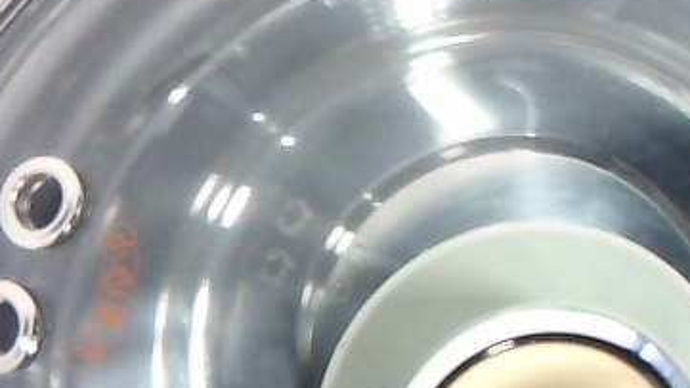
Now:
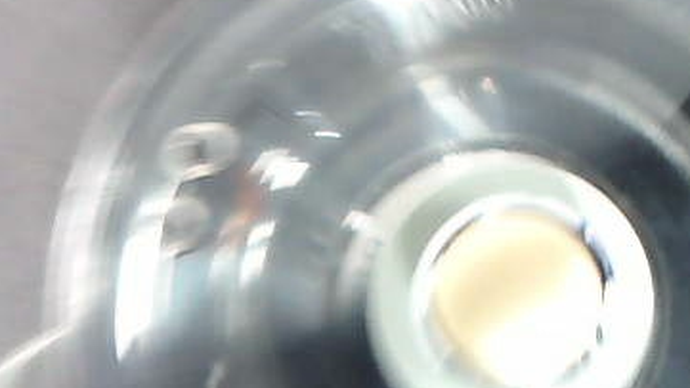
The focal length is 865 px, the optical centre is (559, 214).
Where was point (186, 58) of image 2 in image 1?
[85, 41]
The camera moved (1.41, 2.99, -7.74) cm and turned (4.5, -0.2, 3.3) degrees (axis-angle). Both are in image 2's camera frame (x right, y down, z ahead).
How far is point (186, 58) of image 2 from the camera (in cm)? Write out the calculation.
Match in image 1: (85, 41)
Lens distortion: small
With the camera's turn undone = (85, 41) rotated by (-4.5, 0.2, -3.3) degrees = (87, 138)
Disparity in x = 87 − 186 = -99 px
Pixels from centre = 87 − 559 = -472 px
Depth = (focal length × move right − pixels from centre × move ahead) ÷ disparity = (865 × 1.41 − (-472) × (-7.74)) ÷ (-99) = (1219.65 − 3653.28) ÷ (-99) = -2433.63 ÷ (-99) = 24.6 cm
